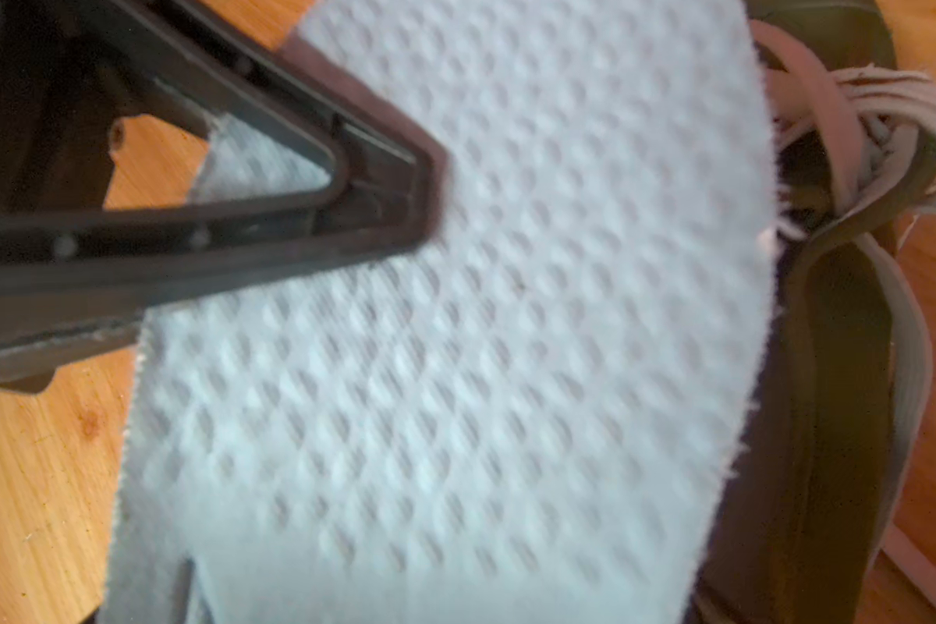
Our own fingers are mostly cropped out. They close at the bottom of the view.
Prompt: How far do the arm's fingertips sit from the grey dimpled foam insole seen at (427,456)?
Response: Approximately 4.1 cm.

